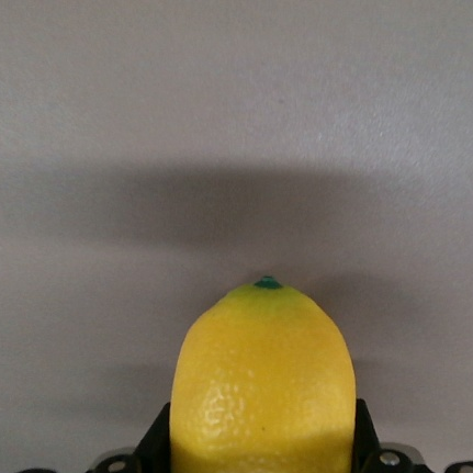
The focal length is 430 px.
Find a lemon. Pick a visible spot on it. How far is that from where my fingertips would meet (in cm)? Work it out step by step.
Where the fingertips would meet: pixel (264, 419), depth ~ 16.4 cm
Lemon: pixel (263, 403), depth ~ 11.3 cm
Ahead = object depth - fingertip depth = 11.3 - 16.4 = -5.1 cm
Right of the fingertips ~ 0.3 cm
Down from the fingertips ~ -2.3 cm
Distance = sqrt(ahead**2 + right**2 + down**2) = sqrt((-5.1)**2 + 0.3**2 + (-2.3)**2) = 5.6 cm
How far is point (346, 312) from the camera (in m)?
0.177
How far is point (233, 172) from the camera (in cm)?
16.7
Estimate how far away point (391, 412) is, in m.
0.186
